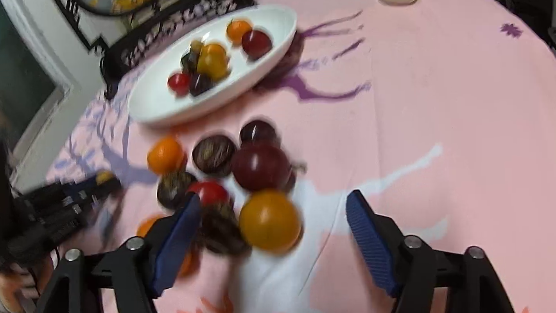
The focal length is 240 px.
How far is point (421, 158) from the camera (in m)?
0.139
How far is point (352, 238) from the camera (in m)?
0.126
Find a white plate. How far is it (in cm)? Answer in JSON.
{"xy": [153, 105], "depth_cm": 30.6}
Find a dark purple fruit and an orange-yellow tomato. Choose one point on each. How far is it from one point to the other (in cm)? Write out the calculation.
Dark purple fruit: pixel (259, 165), depth ≈ 14.8 cm
Orange-yellow tomato: pixel (270, 225), depth ≈ 12.2 cm
Difference across the image ≈ 3.0 cm
Depth difference = 14.8 - 12.2 = 2.6 cm
Total distance = √(difference across the image² + depth difference²) = √(3.0² + 2.6²) = 4.0 cm
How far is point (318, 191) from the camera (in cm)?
15.5
